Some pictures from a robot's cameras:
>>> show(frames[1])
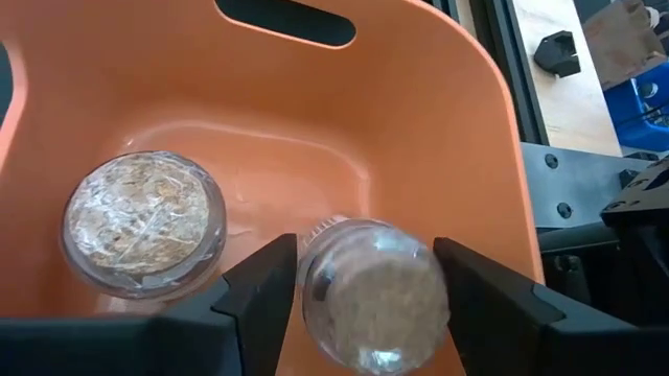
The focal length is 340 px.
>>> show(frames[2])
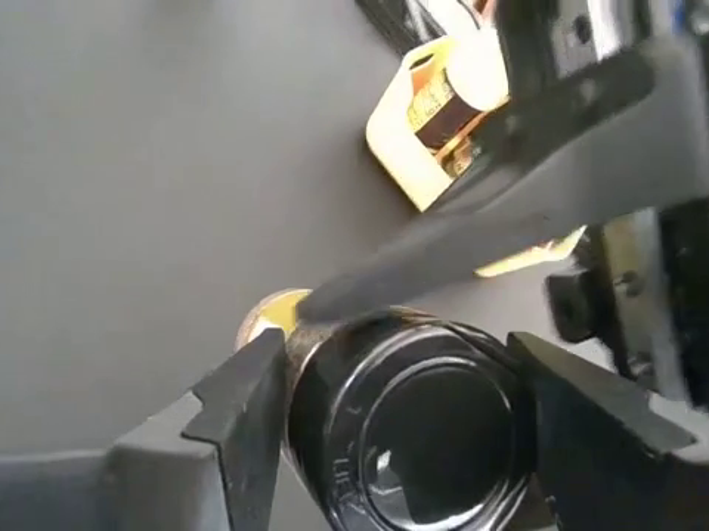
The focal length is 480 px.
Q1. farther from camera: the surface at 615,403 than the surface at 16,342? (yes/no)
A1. no

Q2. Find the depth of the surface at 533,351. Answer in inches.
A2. 3.6 inches

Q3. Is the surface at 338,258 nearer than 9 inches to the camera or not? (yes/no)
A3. no

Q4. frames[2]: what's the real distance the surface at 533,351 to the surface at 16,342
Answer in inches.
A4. 9.5 inches

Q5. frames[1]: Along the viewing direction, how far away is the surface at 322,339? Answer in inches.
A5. 3.1 inches

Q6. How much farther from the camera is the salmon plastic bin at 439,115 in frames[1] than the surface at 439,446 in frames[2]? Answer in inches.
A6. 1.9 inches

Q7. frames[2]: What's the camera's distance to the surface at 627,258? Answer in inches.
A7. 4.4 inches

